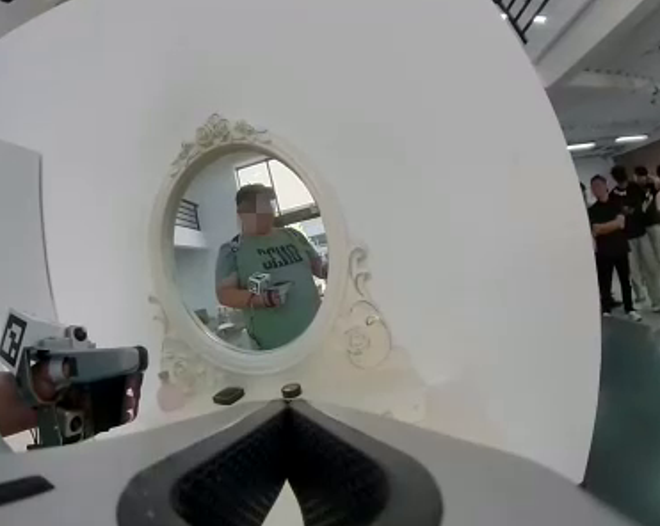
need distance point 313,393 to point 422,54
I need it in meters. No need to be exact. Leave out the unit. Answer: 0.99
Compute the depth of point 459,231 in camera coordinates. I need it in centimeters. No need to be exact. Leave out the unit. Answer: 68
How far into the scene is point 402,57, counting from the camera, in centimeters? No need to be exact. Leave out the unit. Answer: 68
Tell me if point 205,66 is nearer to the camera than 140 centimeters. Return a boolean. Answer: true
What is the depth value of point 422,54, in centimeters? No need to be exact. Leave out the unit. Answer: 68
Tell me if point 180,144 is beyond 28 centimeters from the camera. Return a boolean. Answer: true
